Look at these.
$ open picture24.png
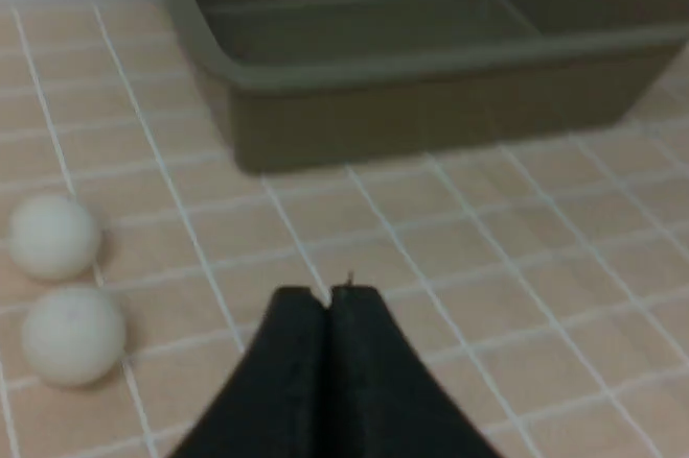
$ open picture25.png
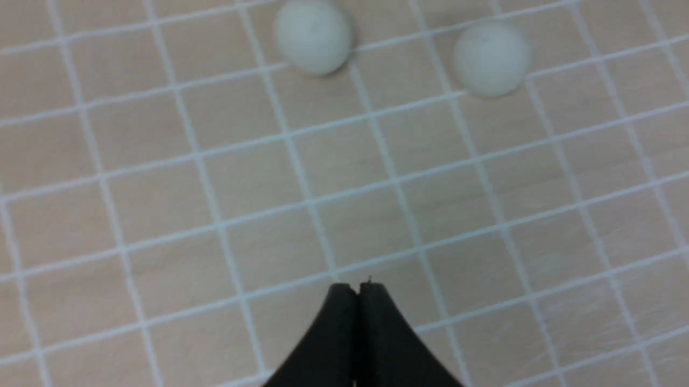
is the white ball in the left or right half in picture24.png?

left

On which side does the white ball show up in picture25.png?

right

